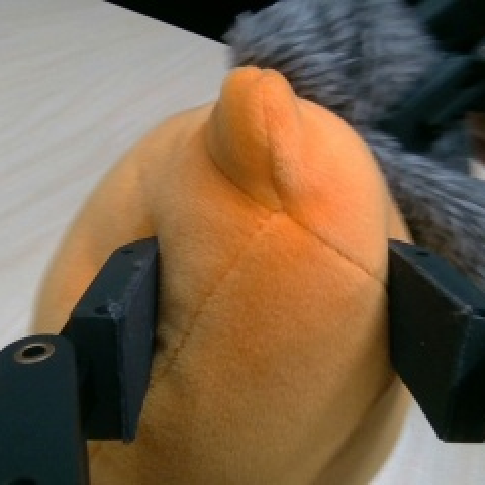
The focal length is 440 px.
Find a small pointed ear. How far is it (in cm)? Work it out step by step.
Position in the image: (255, 120)
Opposite edges: (238, 186), (272, 72)
Apparent size = √((272 − 238)² + (186 − 72)²) = 119 px
Physical size ≈ 2.4 cm
Distance from the camera = focal length × physical size ÷ apparent size = 440 × 2.4 ÷ 119 = 8.9 cm
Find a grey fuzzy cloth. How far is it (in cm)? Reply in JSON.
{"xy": [350, 47], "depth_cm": 12.4}
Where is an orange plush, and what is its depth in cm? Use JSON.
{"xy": [249, 182], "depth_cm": 8.5}
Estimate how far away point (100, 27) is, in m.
0.47
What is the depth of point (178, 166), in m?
0.10
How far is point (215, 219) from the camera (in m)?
0.09
